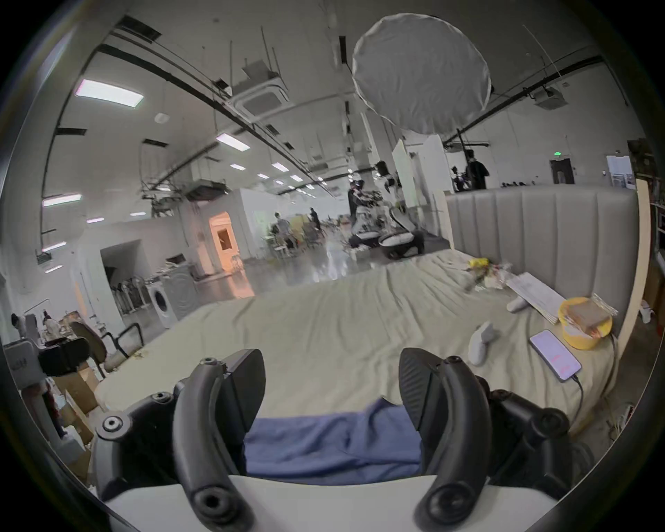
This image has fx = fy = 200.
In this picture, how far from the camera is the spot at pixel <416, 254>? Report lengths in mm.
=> 2875 mm
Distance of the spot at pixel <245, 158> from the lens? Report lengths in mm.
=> 6673 mm
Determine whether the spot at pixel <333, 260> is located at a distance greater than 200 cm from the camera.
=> Yes
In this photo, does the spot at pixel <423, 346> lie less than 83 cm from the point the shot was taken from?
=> Yes
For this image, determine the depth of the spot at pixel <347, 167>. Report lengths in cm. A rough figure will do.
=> 730 cm
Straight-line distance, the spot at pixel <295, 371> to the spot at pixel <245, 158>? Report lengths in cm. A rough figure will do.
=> 847 cm
